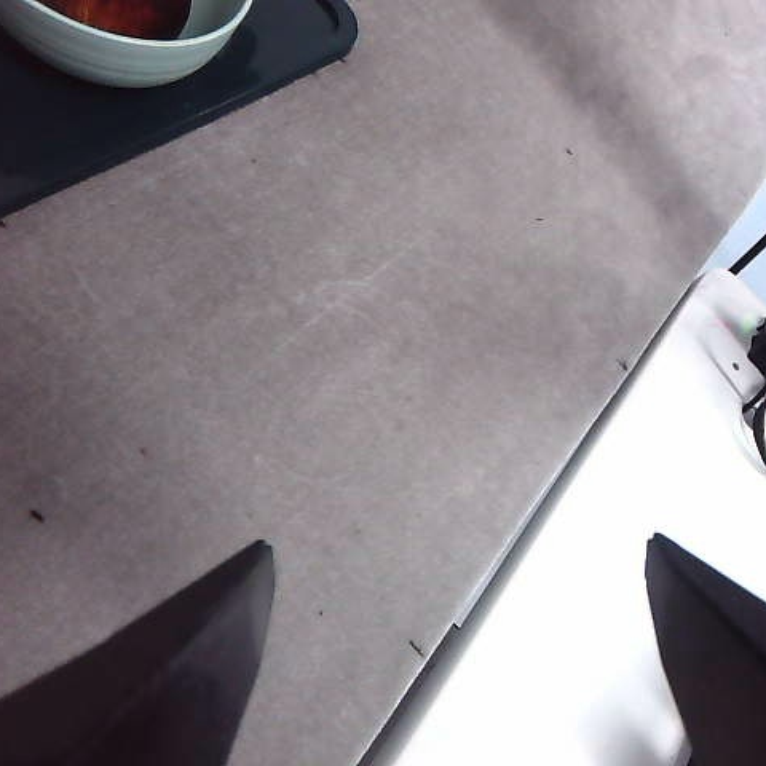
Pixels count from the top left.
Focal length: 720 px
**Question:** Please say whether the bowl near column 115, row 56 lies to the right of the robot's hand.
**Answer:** no

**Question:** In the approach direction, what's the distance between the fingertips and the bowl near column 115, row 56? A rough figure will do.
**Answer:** 0.22 m

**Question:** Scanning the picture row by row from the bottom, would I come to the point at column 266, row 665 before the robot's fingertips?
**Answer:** yes

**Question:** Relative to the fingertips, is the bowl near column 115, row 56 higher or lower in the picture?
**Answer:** higher

